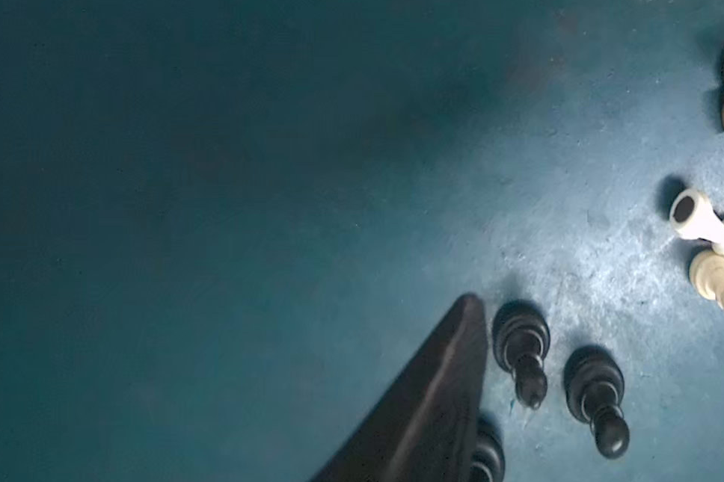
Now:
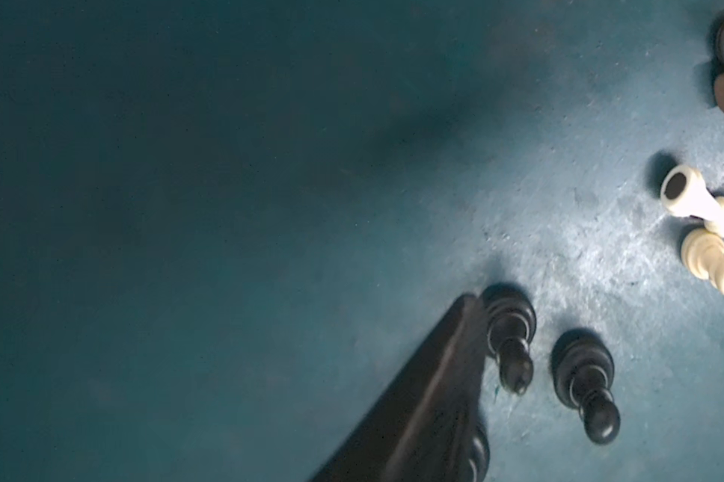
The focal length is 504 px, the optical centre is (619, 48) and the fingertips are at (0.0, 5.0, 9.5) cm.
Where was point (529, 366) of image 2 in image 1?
[544, 381]
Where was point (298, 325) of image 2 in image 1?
[326, 337]
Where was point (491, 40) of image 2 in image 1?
[509, 69]
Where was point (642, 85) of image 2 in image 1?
[652, 111]
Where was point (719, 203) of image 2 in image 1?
out of view
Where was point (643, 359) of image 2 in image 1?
[652, 376]
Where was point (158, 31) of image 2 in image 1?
[206, 61]
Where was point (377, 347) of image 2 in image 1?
[399, 359]
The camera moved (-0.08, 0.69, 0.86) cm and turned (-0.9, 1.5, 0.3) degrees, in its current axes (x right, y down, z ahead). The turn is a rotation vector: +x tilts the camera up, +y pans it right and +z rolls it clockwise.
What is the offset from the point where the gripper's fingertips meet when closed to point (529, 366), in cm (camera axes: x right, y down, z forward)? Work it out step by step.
Same point in image 1: (544, 381)
Lens distortion: small
Corrected for the turn = (544, 381) rotated by (0.9, -1.5, -0.3) degrees = (533, 372)
Parallax in y = 372 − 366 = 6 px, too small to triangulate
Estimated depth ≈ 13.9 cm
Right of the camera ≈ -2.5 cm
Down from the camera ≈ 8.2 cm
From the fingertips = (right, down, depth) − fingertips = (-2.5, 8.2, 13.9) − (0.0, 5.0, 9.5) = (-2.5, 3.2, 4.4) cm
Between the fingers? no
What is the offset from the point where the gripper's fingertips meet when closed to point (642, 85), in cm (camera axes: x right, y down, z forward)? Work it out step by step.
Same point in image 1: (652, 111)
Lens distortion: small, but non-square pixels can throw off triangulation
Estimated depth ≈ 18.2 cm
Right of the camera = (x − centre x) × depth / focal length = (642 − 619) × 18.2 / 504 = 0.8 cm
Down from the camera = (y − centre y) × depth / focal length = (85 − 48) × 18.2 / 504 = 1.3 cm
From the fingertips = (right, down, depth) − fingertips = (0.8, 1.3, 18.2) − (0.0, 5.0, 9.5) = (0.8, -3.7, 8.7) cm
Between the fingers? no
